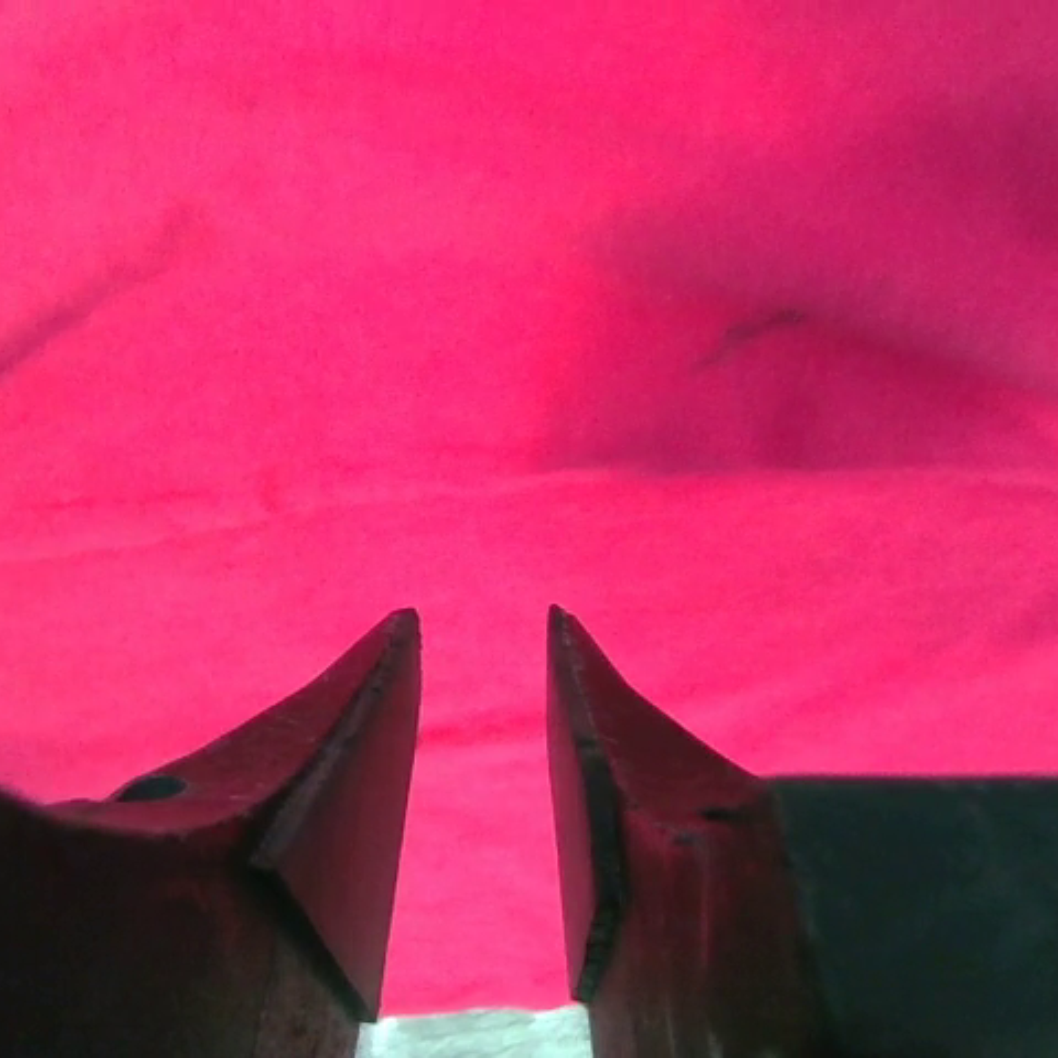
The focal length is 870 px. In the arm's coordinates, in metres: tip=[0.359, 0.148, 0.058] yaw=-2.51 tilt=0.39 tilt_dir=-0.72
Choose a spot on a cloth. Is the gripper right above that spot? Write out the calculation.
Cloth: at (494, 287)
Spot straight below the gripper: (506, 514)
Gap right in the image ≈ -0.001 m
Gap up in the image ≈ 0.049 m
Image right, in the arm's axes = (cos(yaw), sin(yaw)) = (cos(-2.51), sin(-2.51)) = (-0.807, -0.590)
Image up, in the arm's axes = (-sin(yaw), cos(yaw)) = (0.590, -0.807)
Move = gap right * image right + gap up * image up = -0.001 * (-0.807, -0.590) + 0.049 * (0.590, -0.807) = (0.030, -0.039) m
Goal = tip + move = (0.359, 0.148) + (0.030, -0.039) = (0.389, 0.109) m
Length of the move = sqrt(0.030^2 + (-0.039)^2) = 0.049 m
Lined up (within 0.02 m)? 0.049 >= 0.02, so no
